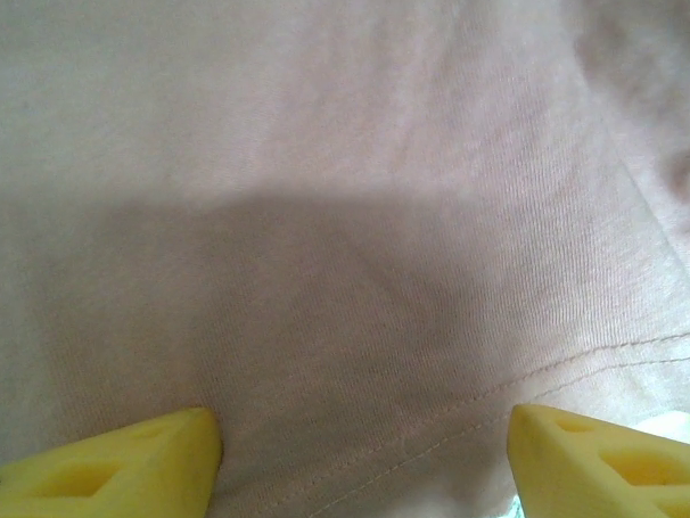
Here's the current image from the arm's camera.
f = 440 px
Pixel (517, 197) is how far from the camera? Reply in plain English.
I'd say 4.1 inches.
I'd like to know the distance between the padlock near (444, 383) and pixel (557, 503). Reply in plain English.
I don't see any padlock in this image.
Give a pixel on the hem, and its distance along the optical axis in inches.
(417, 452), 3.9 inches
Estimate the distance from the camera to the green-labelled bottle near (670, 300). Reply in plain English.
The camera can't see the green-labelled bottle from here.
